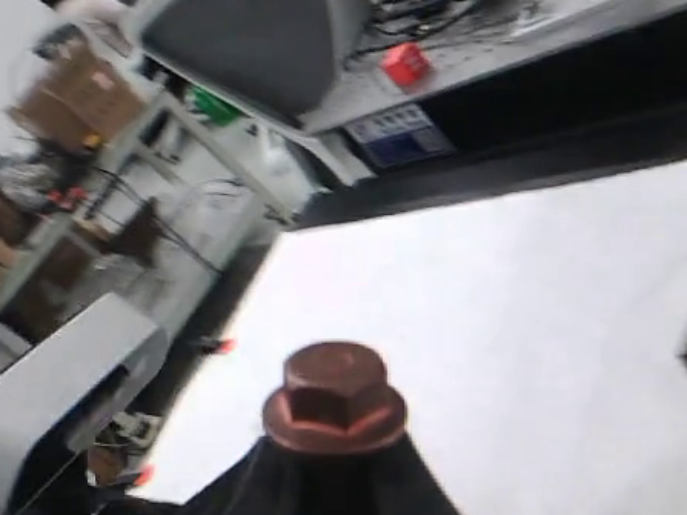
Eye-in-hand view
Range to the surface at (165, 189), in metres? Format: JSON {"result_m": 3.145}
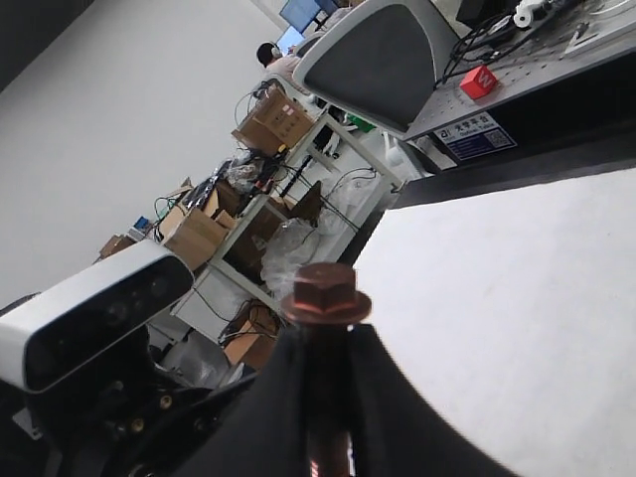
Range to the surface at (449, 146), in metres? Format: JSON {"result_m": 0.759}
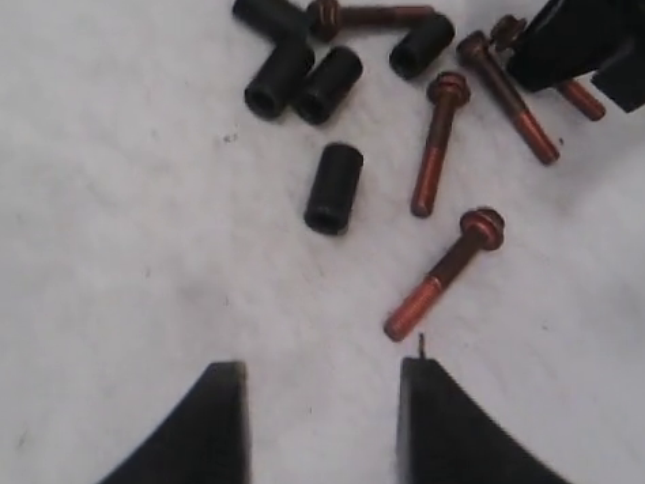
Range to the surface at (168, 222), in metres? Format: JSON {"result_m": 0.245}
